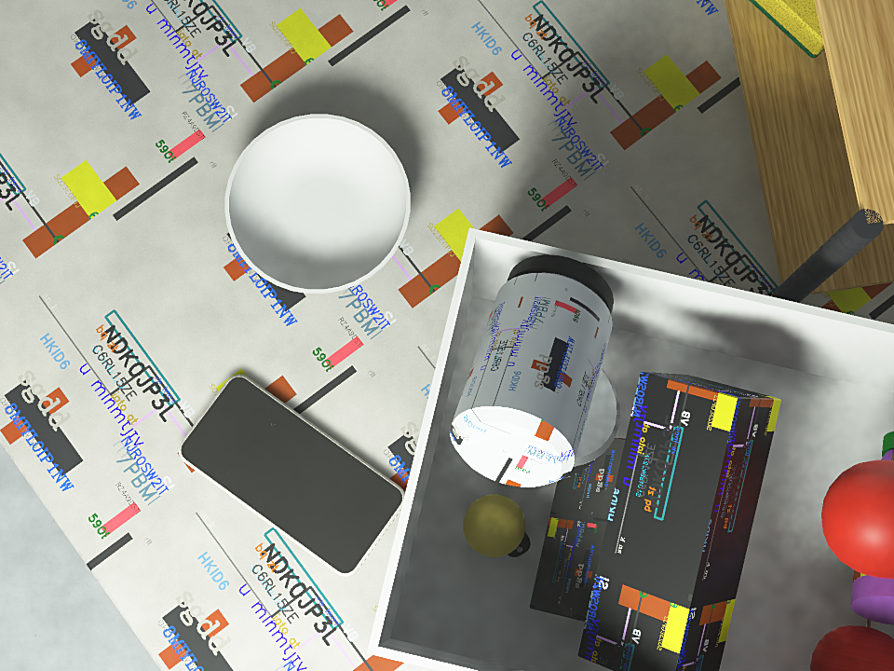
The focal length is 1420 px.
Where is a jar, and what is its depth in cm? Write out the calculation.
Location: (535, 373)
Opposite edges: (500, 482), (574, 259)
Apparent size = sqrt((574 - 500)^2 + (482 - 259)^2) = 235 px
True size ≈ 14.1 cm
Distance = focal length * true size / apparent size = 1420 * 14.1 / 235 = 85.2 cm
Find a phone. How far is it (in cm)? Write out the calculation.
Location: (292, 474)
Opposite edges: (205, 410), (379, 538)
Apparent size = sqrt((379 - 205)^2 + (538 - 410)^2) = 216 px
True size ≈ 15.3 cm
Distance = focal length * true size / apparent size = 1420 * 15.3 / 216 = 100.6 cm
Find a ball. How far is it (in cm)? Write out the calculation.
Location: (494, 526)
Opposite edges: (494, 494), (494, 556)
Apparent size = 556 - 494 = 62 px
True size ≈ 4.2 cm
Distance = focal length * true size / apparent size = 1420 * 4.2 / 62 = 96.2 cm
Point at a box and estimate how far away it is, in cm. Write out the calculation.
Location: (678, 525)
Opposite edges: (609, 513), (747, 544)
Apparent size = sqrt((747 - 609)^2 + (544 - 513)^2) = 141 px
True size ≈ 8.9 cm
Distance = focal length * true size / apparent size = 1420 * 8.9 / 141 = 89.6 cm
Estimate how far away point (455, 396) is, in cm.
101.3
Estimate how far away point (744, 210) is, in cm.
104.1
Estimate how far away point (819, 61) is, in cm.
105.3
